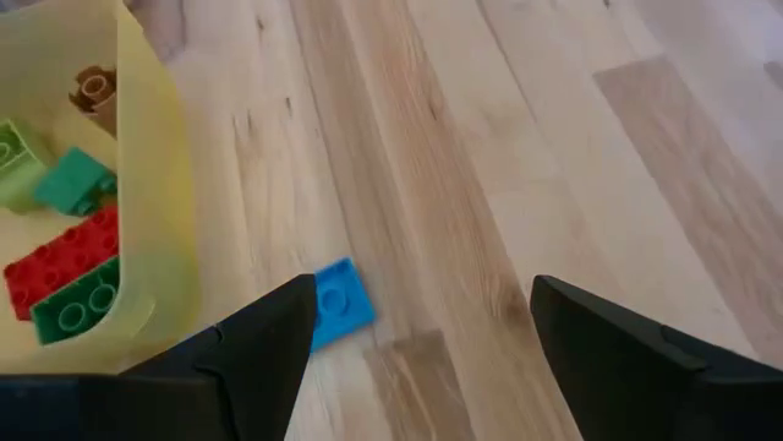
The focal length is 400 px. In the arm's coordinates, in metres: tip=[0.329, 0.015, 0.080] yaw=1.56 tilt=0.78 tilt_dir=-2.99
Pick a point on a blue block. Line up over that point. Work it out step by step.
Blue block: pixel (346, 312)
Where the gripper would land: (445, 338)
Offset right in the image ≈ -0.046 m
Offset up in the image ≈ 0.012 m
Image right, in the arm's axes = (cos(yaw), sin(yaw)) = (cos(1.56), sin(1.56)) = (0.011, 1.000)
Image up, in the arm's axes = (-sin(yaw), cos(yaw)) = (-1.000, 0.011)
Move = offset right × image right + offset up × image up = -0.046 × (0.011, 1.000) + 0.012 × (-1.000, 0.011) = (-0.013, -0.046) m
Target = tip + move = (0.329, 0.015) + (-0.013, -0.046) = (0.316, -0.031) m
Distance to move = √((-0.013)² + (-0.046)²) = 0.048 m
Lined up before moving (within 0.02 m)? 0.048 ≥ 0.02, so no
